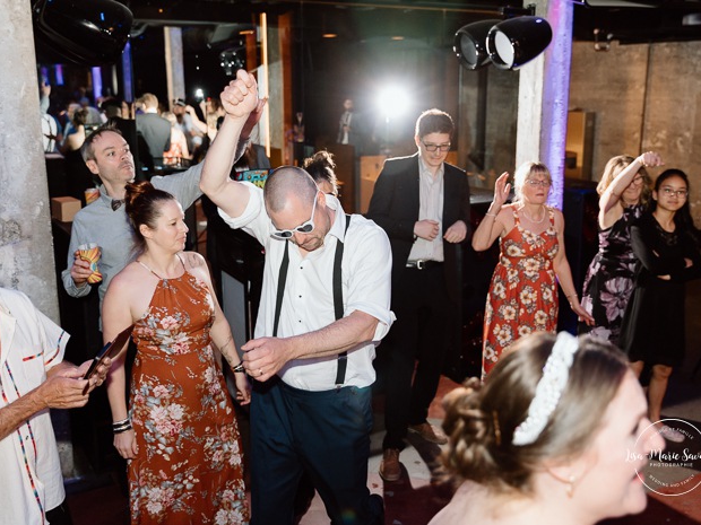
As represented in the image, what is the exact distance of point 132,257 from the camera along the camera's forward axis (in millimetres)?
3049

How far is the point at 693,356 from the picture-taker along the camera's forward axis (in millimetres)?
5359

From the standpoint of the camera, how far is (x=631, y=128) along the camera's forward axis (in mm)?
8796

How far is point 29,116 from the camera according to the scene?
10.5 ft

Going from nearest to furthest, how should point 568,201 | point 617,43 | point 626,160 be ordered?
1. point 626,160
2. point 568,201
3. point 617,43

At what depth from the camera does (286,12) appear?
9762 millimetres

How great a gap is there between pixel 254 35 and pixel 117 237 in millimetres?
8119

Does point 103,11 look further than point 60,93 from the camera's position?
No

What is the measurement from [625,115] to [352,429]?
7.59m

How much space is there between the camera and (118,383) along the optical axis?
109 inches

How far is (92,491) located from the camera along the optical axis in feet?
11.8

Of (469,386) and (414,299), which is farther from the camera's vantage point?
(414,299)

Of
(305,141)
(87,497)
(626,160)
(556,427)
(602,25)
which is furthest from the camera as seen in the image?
(305,141)

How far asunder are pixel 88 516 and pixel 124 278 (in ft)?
4.44

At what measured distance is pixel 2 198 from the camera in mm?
3175

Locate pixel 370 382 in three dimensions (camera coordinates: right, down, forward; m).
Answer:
(0.07, 0.43, 2.58)

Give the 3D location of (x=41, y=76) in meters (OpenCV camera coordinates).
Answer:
(-5.90, -3.56, 13.82)

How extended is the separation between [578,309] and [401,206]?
3.94 ft

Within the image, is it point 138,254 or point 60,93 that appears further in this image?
point 60,93

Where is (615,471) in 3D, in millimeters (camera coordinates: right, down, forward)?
(458, 361, 1244)

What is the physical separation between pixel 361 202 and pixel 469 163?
2.85 metres

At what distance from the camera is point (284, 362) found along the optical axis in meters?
2.14

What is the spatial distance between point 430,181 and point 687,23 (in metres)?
4.61
